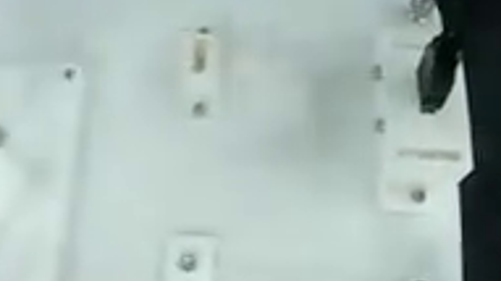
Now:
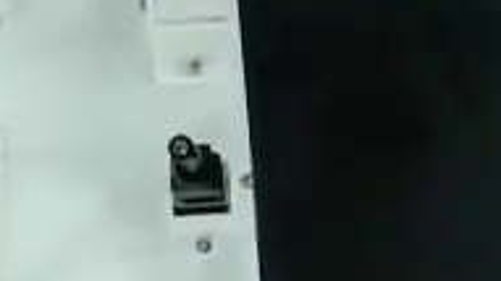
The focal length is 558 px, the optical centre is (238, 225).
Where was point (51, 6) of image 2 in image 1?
[264, 102]
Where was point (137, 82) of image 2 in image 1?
[360, 205]
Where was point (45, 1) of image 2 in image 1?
[258, 94]
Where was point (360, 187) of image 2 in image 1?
out of view
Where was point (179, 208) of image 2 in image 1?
out of view
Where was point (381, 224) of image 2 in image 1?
out of view
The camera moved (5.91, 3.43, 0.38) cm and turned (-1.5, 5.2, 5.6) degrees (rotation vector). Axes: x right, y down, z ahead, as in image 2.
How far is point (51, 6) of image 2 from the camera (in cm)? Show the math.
Same point in image 1: (264, 102)
Lens distortion: too large to triangulate
Depth by eye ~ 19.4 cm
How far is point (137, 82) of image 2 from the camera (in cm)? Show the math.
Same point in image 1: (360, 205)
Lens distortion: small
Corrected for the turn = (360, 205) rotated by (1.5, -5.2, -5.6) degrees = (305, 182)
Parallax in x = 305 - 137 = 168 px
Pixels from centre = 305 - 238 = 67 px
Depth = (focal length * move right - pixels from centre * move ahead) / parallax = (558 * 5.91 - 67 * 0.38) / 168 = (3297.78 - 25.46) / 168 = 3272.32 / 168 = 19.5 cm
